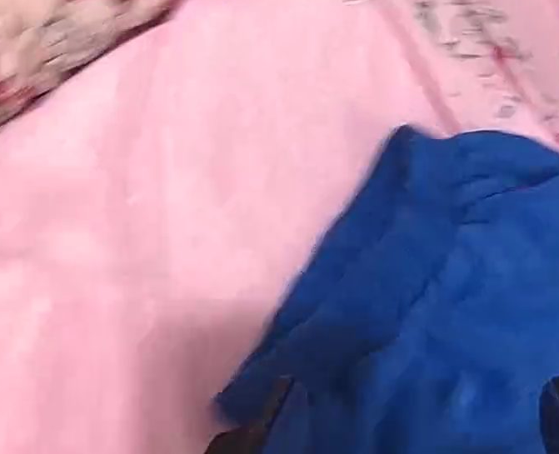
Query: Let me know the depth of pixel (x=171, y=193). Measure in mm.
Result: Approximately 260 mm.
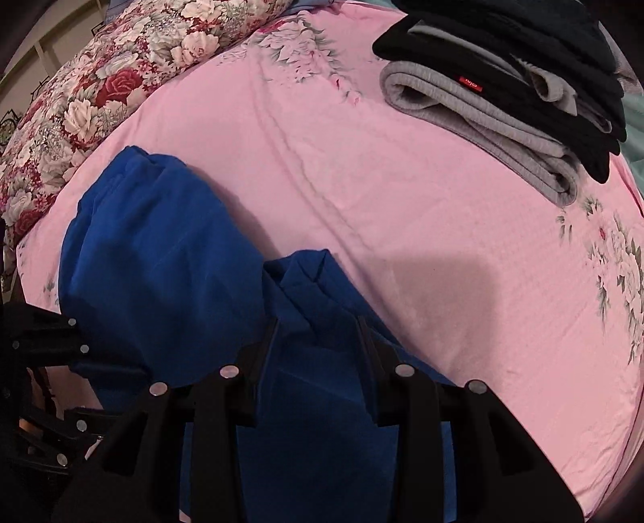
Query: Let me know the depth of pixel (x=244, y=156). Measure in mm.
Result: Approximately 202 mm.
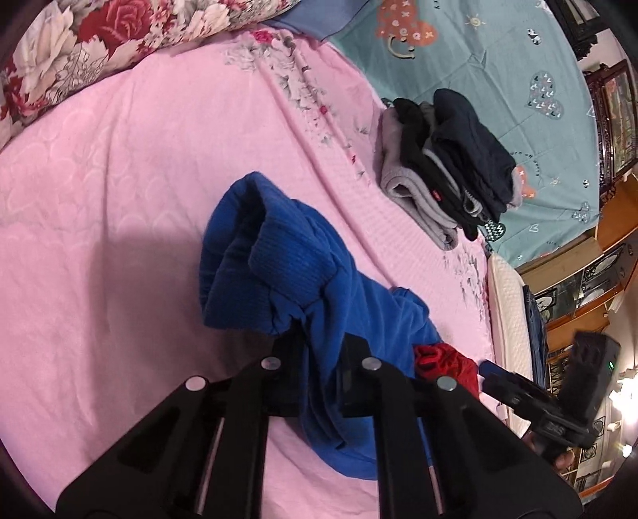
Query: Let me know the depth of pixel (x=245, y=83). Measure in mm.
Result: Approximately 238 mm.
